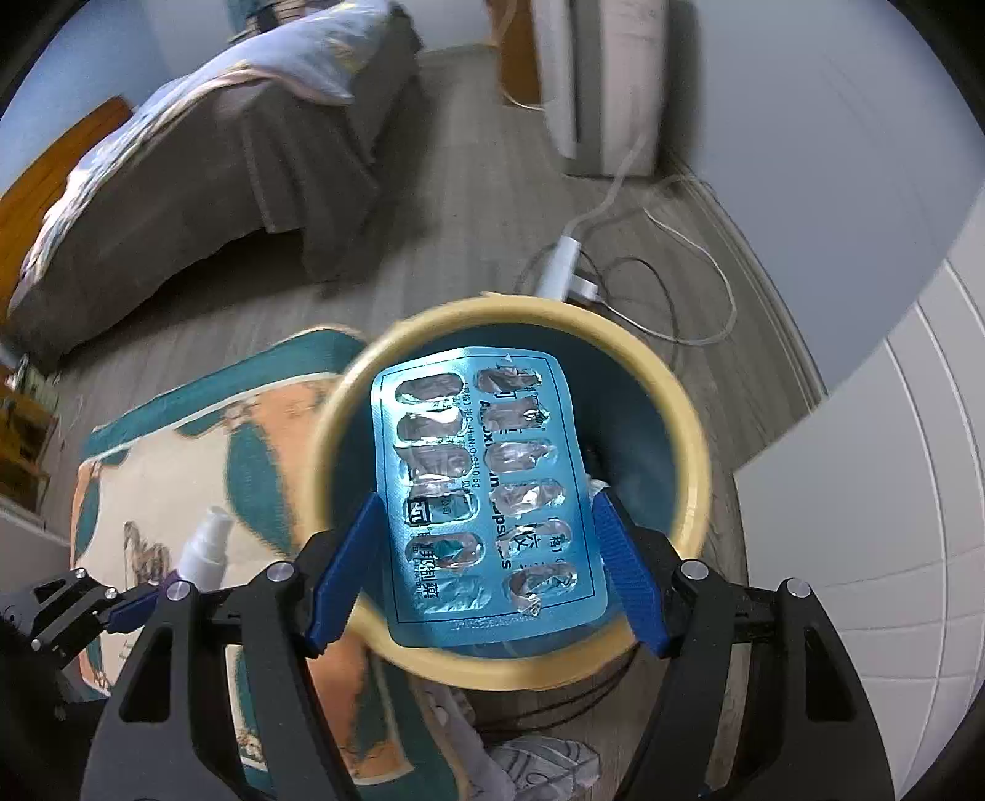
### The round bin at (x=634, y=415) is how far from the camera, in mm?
264 millimetres

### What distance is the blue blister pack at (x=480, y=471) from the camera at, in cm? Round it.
11 centimetres

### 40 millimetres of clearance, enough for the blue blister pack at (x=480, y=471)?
no

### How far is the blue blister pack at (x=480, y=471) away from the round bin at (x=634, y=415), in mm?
186 millimetres

